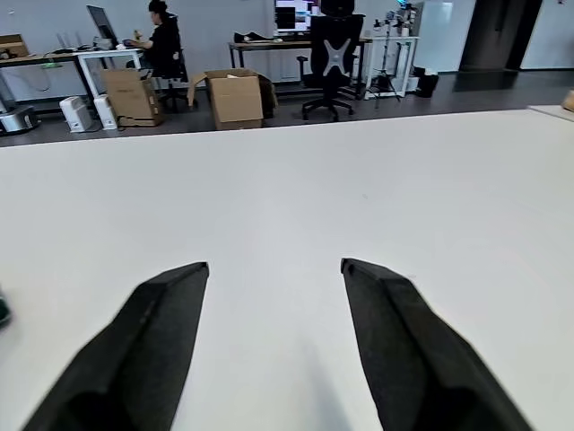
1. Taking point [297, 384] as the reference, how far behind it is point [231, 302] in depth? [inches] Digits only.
1.6
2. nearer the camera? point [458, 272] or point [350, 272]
point [350, 272]
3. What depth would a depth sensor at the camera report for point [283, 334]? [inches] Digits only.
5.9
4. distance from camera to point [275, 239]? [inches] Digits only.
8.7
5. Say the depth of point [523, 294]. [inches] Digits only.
6.7
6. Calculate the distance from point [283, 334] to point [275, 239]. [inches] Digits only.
3.5
